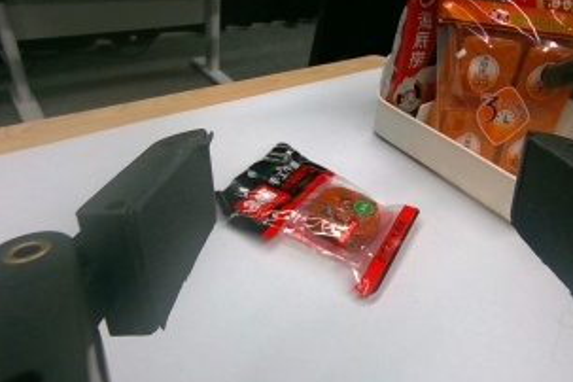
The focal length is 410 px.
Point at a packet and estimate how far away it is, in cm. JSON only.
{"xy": [286, 197], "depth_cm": 35.5}
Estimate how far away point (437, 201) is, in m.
0.41
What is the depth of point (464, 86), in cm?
40.6
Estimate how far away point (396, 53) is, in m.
0.43
